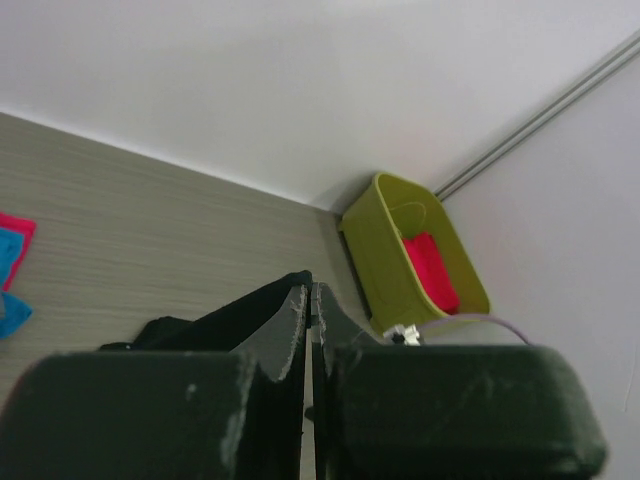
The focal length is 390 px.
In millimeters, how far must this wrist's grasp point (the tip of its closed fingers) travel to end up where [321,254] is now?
746

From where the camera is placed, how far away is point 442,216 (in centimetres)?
104.8

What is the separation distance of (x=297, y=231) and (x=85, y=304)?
461mm

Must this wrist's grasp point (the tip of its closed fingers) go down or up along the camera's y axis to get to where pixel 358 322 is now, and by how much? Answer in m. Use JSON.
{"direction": "down", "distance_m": 0.154}

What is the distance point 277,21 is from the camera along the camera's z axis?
0.599 m

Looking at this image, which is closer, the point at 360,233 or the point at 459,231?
the point at 360,233

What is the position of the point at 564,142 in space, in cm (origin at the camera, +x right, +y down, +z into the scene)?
(53.7, -22.0, 85.7)

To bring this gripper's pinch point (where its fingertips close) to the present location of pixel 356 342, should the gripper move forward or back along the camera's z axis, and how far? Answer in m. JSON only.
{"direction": "back", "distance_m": 0.063}

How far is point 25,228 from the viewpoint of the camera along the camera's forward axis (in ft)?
1.692

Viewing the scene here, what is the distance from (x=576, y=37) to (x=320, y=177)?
57.7 cm

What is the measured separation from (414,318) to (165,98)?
61.5 cm

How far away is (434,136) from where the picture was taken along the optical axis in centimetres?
89.0

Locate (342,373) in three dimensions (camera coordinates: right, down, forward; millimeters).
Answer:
(2, 13, 40)

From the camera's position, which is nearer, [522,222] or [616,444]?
[616,444]

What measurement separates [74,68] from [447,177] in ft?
2.760

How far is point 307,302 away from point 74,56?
2.129 feet

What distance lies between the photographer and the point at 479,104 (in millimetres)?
838

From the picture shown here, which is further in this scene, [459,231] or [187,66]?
[459,231]

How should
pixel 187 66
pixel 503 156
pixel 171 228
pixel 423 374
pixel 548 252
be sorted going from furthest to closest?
pixel 503 156 → pixel 548 252 → pixel 171 228 → pixel 187 66 → pixel 423 374

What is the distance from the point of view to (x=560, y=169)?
0.854 metres

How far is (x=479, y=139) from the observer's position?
0.931 metres

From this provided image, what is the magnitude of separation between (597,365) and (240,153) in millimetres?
809

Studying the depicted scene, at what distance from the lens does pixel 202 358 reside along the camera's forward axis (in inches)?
1.33

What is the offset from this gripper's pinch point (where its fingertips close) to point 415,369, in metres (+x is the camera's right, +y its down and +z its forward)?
(0.011, -0.007, -0.116)

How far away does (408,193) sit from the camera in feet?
3.400

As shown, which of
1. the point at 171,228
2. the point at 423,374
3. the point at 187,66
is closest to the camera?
the point at 423,374

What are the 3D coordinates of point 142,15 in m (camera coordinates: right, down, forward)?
(-0.253, -0.321, 0.549)
